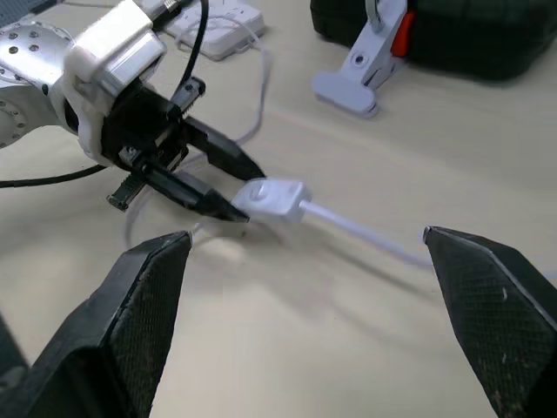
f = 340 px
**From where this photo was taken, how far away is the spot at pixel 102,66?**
160 mm

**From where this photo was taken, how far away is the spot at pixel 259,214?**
218 mm

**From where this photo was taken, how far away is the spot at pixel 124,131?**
209 mm

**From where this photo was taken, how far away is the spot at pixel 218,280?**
247 mm

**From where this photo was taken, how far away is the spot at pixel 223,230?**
269 mm

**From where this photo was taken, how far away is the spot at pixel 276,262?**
246 mm

